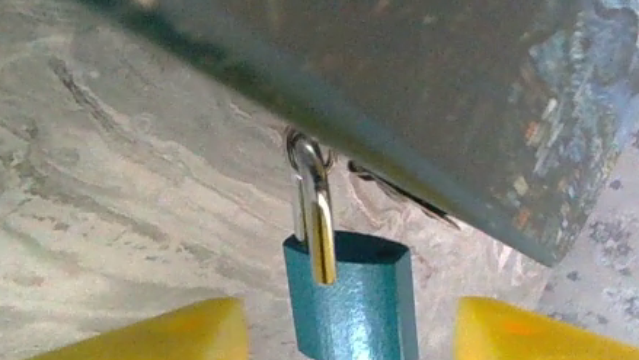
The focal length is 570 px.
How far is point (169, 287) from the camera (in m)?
0.147
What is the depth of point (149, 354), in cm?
7.0
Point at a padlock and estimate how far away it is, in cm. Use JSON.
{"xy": [351, 282], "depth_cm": 10.4}
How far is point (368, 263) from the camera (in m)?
0.105
